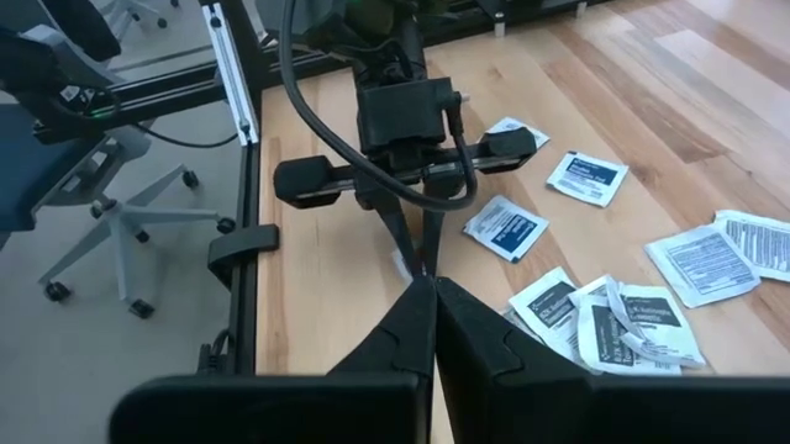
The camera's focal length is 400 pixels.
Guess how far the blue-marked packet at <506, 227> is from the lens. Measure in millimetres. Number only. 315
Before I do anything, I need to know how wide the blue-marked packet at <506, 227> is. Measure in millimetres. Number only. 48
